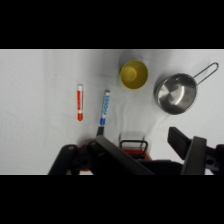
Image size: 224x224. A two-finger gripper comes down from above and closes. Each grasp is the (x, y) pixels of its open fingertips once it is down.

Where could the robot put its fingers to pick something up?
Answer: [[99, 108], [109, 109]]

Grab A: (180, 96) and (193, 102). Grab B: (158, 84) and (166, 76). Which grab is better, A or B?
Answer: A

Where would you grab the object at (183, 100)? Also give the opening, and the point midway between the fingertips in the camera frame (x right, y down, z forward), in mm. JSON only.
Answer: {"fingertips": [[162, 115], [169, 102]], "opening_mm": 52, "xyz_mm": [195, -17, 445]}

